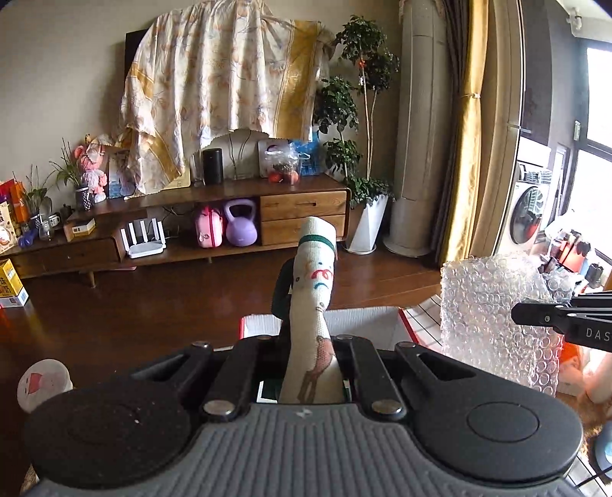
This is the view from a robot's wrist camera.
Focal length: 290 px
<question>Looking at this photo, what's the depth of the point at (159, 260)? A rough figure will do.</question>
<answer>Depth: 148 centimetres.</answer>
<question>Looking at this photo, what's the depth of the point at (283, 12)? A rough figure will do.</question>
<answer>Depth: 125 centimetres.</answer>
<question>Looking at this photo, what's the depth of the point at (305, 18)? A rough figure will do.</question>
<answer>Depth: 130 centimetres.</answer>
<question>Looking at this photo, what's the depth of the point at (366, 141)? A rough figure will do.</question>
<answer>Depth: 165 centimetres.</answer>
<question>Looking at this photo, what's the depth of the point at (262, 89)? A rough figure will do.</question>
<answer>Depth: 138 centimetres.</answer>
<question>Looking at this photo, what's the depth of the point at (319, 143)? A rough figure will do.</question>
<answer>Depth: 172 centimetres.</answer>
